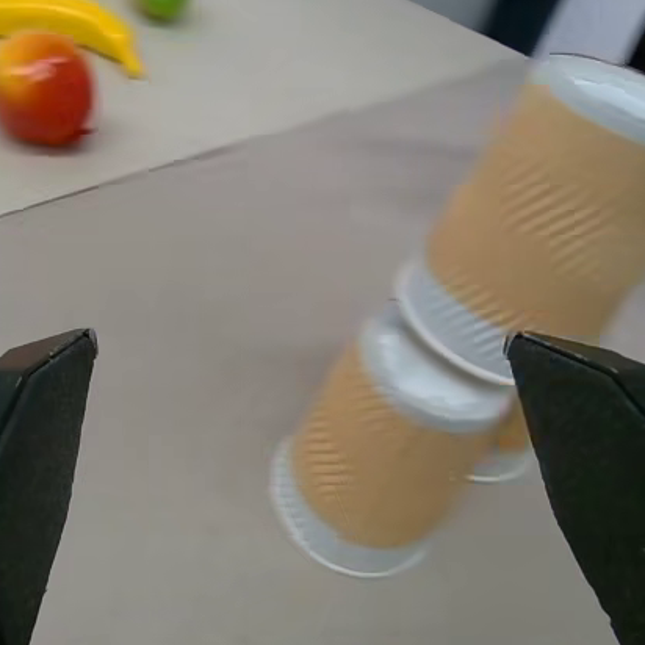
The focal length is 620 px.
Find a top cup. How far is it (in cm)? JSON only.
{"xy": [562, 208], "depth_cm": 16.1}
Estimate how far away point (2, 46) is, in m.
0.351
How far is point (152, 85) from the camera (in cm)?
48.2
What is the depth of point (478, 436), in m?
0.191
